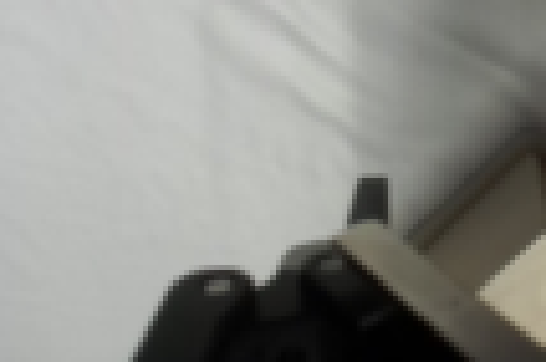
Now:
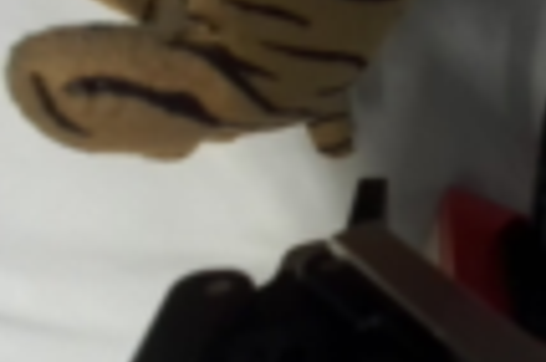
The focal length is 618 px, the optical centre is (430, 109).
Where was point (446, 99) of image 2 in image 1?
out of view
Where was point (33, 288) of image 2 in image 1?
[356, 47]
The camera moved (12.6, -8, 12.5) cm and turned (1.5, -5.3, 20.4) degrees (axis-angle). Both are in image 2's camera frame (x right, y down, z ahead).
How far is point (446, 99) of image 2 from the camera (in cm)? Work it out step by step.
Same point in image 1: out of view, so can't triangulate
Estimated depth: about 19.3 cm
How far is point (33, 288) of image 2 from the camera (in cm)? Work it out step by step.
Same point in image 1: (356, 47)
Lens distortion: small
With the camera's turn undone = (356, 47) rotated by (-1.5, 5.3, -20.4) degrees = (398, 83)
Shift in x = 398 - 33 = 365 px
Pixels from centre = 398 - 430 = -32 px
Depth = (focal length * move right - pixels from centre * move ahead) / shift = (618 * 12.6 - (-32) * 12.5) / 365 = (7786.8 - (-400)) / 365 = 8186.8 / 365 = 22.4 cm
